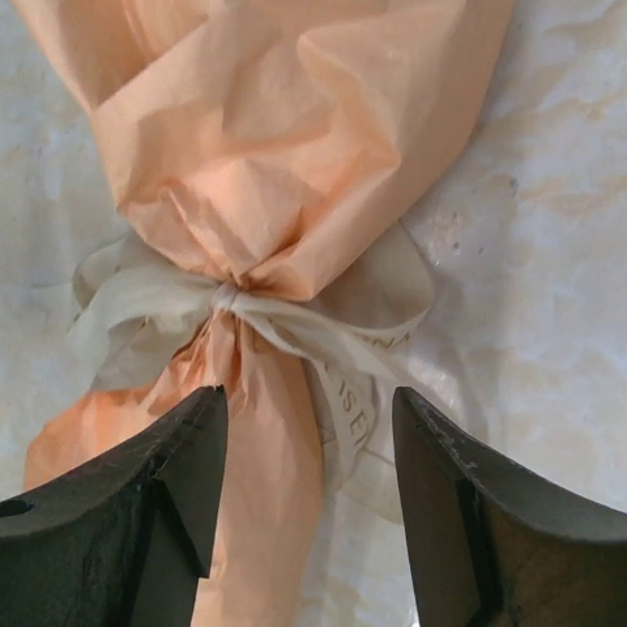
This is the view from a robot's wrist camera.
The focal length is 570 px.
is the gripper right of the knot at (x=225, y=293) Yes.
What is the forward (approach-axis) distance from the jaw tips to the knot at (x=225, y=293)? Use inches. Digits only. 2.8
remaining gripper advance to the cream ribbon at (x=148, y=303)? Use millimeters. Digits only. 71
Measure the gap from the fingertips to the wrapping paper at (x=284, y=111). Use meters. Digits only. 0.093
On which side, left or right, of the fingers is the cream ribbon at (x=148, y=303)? left
